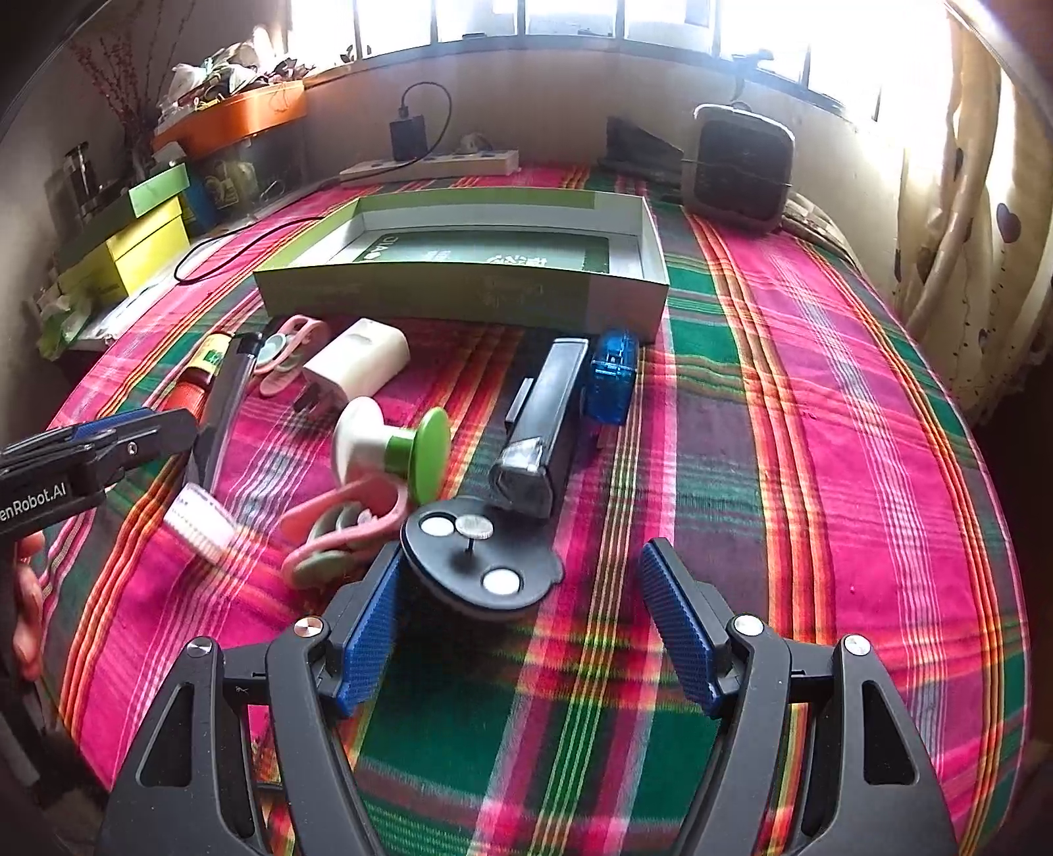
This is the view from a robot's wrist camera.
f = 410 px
Input: A robot reported the dark speaker as the more distant object compared with the blue sharpener. Was that report accurate?
Output: yes
Input: Is the dark speaker's center x pixel coordinate greater than the green-and-white spool's?
Output: yes
Input: Would tapping the dark speaker from the left move it closer to the middle of the image?
Output: no
Input: To stretch a string straight from the camera to one object, which needs the shorter string, the black stapler or the dark speaker?
Output: the black stapler
Input: To set a cup at the far right of the pair in the image, next to which object should it go, the green-and-white spool or the blue sharpener?
Output: the blue sharpener
